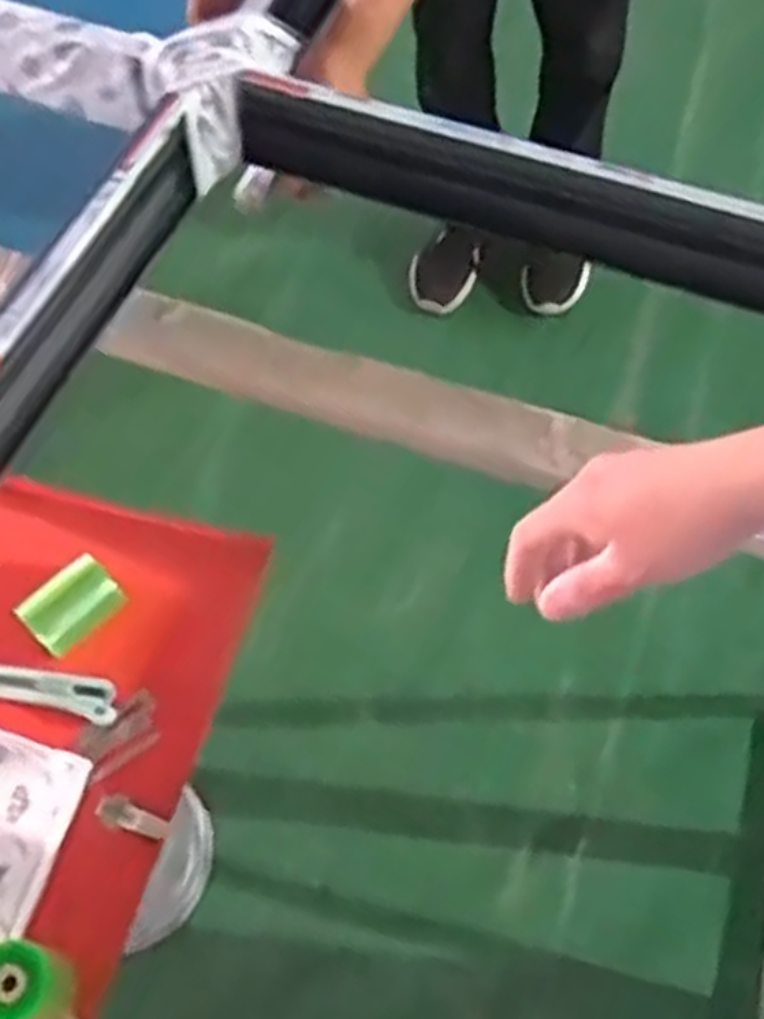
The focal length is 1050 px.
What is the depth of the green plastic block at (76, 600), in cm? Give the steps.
Edge pixels: (31, 635), (108, 572)
True size ~ 9.1 cm
Size in pixels = sqrt((108 - 31)**2 + (635 - 572)**2) = 99 px
Depth = focal length * true size / size in pixels = 1050 * 9.1 / 99 = 96.5 cm
